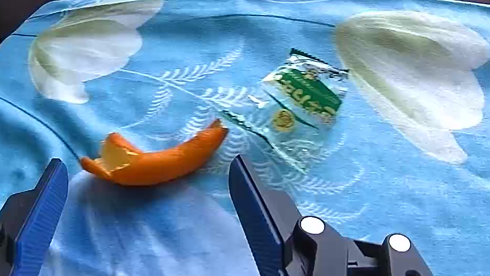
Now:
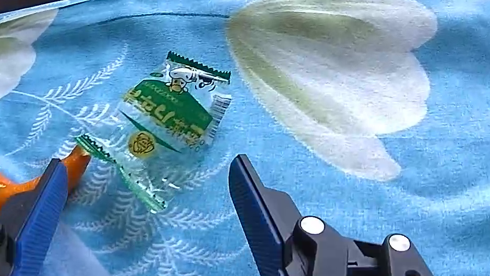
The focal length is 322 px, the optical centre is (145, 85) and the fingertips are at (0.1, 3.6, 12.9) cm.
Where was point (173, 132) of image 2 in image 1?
[309, 112]
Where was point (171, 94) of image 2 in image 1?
[306, 81]
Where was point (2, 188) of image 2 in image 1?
[133, 156]
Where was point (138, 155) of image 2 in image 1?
[280, 129]
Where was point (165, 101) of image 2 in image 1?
[302, 86]
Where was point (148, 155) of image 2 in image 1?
[289, 130]
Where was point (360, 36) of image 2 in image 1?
[436, 55]
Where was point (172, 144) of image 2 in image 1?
[309, 121]
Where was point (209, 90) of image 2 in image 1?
[336, 80]
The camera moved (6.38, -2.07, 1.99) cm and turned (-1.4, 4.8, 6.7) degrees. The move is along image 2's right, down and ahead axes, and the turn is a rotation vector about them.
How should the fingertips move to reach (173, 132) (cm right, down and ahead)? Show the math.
Match in image 1: (309, 112)
Lens distortion: too large to triangulate
Estimated depth ≈ 14.5 cm
Right of the camera = (x - centre x) * depth / focal length = (173 - 145) * 14.5 / 322 = 1.3 cm
Down from the camera = (y - centre y) * depth / focal length = (132 - 85) * 14.5 / 322 = 2.1 cm
From the fingertips = (right, down, depth) - fingertips = (1.3, 2.1, 14.5) - (0.1, 3.6, 12.9) = (1.2, -1.5, 1.6) cm
Between the fingers? no
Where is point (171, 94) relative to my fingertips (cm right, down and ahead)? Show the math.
Match in image 1: (306, 81)
Lens distortion: too large to triangulate
Estimated depth ≈ 15.3 cm
Right of the camera = (x - centre x) * depth / focal length = (171 - 145) * 15.3 / 322 = 1.2 cm
Down from the camera = (y - centre y) * depth / focal length = (94 - 85) * 15.3 / 322 = 0.4 cm
From the fingertips = (right, down, depth) - fingertips = (1.2, 0.4, 15.3) - (0.1, 3.6, 12.9) = (1.1, -3.2, 2.4) cm
Between the fingers? no
